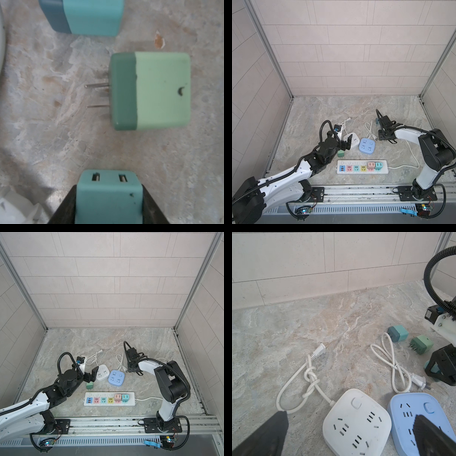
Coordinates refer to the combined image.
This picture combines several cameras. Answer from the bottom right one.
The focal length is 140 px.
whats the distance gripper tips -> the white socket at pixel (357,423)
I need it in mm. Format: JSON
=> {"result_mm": 164}
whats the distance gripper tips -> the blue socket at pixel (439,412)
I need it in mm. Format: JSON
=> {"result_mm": 241}
